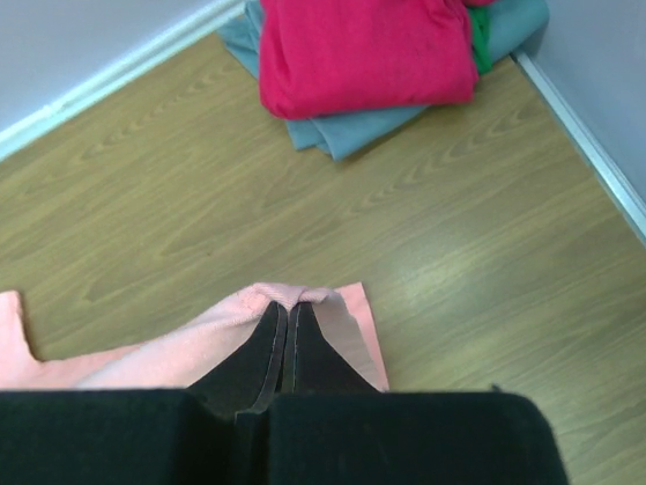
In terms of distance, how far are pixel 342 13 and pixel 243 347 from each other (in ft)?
1.342

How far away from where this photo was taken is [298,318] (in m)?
0.125

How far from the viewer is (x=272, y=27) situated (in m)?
0.457

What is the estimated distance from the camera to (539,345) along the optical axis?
42.7 centimetres

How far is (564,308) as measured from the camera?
43.0 centimetres

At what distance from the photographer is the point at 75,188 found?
0.562 meters

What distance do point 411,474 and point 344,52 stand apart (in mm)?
444

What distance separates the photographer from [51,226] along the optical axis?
55.8 cm

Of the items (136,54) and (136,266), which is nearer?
(136,266)

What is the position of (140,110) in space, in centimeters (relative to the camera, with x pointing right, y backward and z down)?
(-23.1, -56.6, -16.6)

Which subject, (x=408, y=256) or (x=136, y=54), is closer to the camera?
(x=408, y=256)

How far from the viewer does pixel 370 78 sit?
43.0cm

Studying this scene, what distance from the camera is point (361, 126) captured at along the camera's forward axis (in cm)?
46.9

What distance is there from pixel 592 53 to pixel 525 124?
0.276 ft

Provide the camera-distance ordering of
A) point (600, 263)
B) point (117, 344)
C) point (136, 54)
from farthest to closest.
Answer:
point (136, 54) > point (117, 344) > point (600, 263)

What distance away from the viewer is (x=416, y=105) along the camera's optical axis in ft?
1.530

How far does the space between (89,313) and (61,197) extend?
157mm

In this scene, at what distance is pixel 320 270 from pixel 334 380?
39.9 cm

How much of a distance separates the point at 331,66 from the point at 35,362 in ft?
1.558

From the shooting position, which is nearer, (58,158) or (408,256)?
(408,256)

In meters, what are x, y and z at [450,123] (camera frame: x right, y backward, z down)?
(0.135, -0.487, -0.126)

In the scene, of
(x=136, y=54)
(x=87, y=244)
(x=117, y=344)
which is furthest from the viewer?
(x=136, y=54)

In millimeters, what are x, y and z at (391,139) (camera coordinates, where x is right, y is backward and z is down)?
(74, -495, -111)
